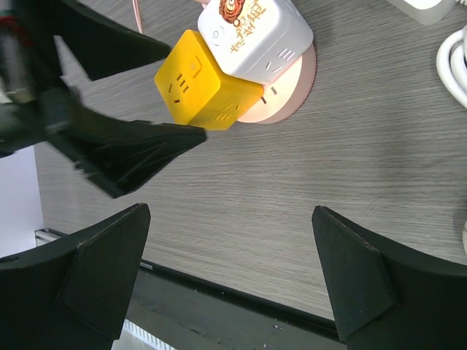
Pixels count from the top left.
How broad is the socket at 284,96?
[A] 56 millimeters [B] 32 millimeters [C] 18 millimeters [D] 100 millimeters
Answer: B
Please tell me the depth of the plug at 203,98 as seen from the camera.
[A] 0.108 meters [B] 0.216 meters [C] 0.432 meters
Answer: B
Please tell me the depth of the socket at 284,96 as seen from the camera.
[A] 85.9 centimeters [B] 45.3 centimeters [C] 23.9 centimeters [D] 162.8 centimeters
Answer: C
